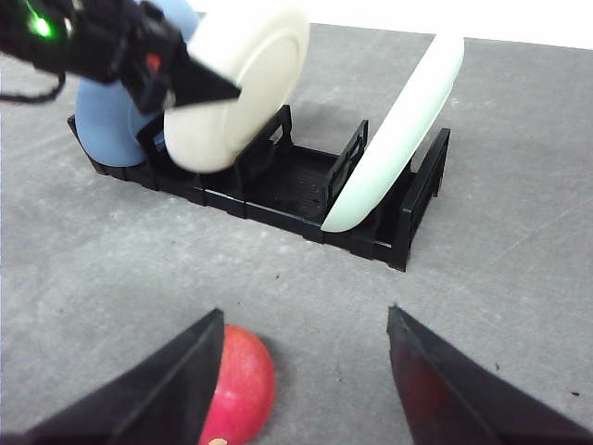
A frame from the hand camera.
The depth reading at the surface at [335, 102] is 58 centimeters.
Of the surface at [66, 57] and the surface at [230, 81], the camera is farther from the surface at [230, 81].
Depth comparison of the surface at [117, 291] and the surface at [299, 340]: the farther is the surface at [117, 291].
